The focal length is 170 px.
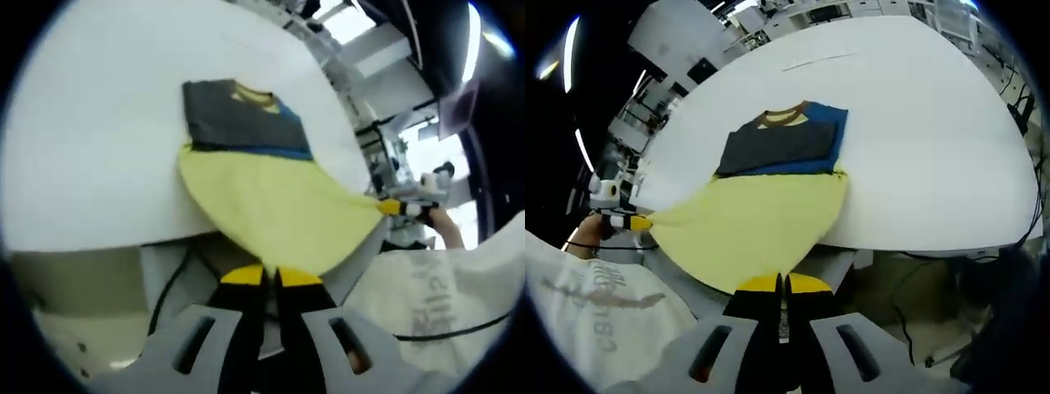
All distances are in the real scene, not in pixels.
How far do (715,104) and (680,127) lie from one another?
37.7cm

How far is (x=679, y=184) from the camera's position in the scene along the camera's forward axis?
574 millimetres

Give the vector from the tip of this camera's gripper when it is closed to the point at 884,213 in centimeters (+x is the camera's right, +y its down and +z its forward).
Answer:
(13.4, -3.3, 9.3)

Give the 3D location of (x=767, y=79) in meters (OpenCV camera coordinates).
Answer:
(-0.062, -0.449, 0.550)

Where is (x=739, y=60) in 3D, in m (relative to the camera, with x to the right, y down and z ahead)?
(-0.319, -0.972, 0.919)

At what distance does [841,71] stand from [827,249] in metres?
0.46

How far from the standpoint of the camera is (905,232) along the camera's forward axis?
0.20 metres

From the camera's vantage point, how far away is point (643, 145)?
5.80 metres

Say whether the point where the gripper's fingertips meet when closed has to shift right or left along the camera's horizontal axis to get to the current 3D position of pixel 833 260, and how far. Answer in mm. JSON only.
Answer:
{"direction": "right", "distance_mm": 58}

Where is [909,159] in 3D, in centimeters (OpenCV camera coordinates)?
(20.3, -6.1, 22.3)

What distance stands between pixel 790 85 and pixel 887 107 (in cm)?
30.8

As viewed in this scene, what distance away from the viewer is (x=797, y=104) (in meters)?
0.40

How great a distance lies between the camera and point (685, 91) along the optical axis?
8.662 ft

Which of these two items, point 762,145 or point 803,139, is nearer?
point 803,139

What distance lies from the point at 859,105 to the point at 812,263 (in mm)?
322

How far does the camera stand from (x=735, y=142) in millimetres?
450

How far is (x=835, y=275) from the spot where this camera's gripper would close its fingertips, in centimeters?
10.1

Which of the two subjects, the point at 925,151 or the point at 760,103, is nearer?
the point at 925,151

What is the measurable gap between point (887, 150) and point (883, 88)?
18.1 cm

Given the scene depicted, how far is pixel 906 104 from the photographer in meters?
0.25

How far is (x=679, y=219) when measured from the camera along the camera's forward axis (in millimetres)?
283

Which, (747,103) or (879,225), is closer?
(879,225)

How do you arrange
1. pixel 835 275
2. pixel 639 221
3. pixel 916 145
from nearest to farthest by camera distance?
pixel 835 275
pixel 916 145
pixel 639 221

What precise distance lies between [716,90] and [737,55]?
2.48m

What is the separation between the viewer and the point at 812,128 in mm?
335

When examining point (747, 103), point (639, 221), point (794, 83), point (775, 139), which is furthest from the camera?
point (747, 103)

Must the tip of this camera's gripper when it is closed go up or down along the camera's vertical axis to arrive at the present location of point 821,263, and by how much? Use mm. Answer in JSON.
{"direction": "down", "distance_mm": 38}
